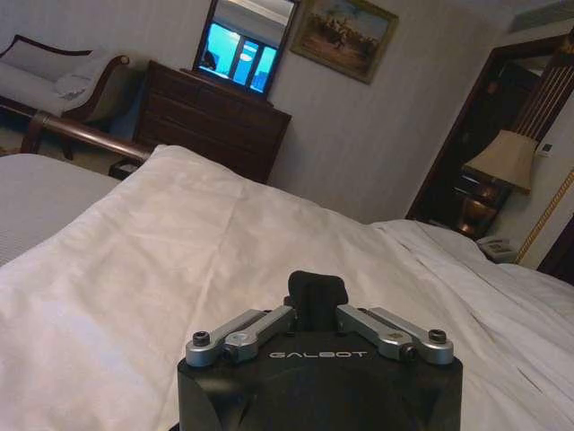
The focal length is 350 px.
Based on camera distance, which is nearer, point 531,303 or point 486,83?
point 531,303

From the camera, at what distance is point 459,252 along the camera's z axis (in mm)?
1463

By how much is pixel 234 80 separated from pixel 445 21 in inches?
76.98

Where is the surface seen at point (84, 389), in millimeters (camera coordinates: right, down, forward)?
(-217, 181, 374)

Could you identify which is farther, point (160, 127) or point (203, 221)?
point (160, 127)

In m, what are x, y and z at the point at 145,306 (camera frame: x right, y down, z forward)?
(-0.216, 0.131, 0.533)

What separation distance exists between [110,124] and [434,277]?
3033 mm

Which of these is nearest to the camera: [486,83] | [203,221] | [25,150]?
[203,221]

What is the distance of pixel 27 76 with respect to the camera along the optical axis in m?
2.676

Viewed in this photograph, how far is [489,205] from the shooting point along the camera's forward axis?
231.4 centimetres

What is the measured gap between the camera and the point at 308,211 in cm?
137.1

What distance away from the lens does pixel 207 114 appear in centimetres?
278.4

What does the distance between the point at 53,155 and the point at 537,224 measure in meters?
3.271

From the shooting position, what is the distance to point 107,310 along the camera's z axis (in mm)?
496

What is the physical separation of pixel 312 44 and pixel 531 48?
1.732 metres

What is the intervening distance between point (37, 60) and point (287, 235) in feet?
10.228

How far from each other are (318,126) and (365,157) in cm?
56.6

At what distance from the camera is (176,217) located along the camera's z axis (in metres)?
0.867

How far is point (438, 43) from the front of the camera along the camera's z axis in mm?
3191

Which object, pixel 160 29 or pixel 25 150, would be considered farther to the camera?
pixel 160 29

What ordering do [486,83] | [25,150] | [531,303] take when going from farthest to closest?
[486,83] → [25,150] → [531,303]

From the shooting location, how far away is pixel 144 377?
41.5 centimetres

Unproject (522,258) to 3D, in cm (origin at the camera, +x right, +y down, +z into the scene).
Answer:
(145.2, 23.7, 217.1)
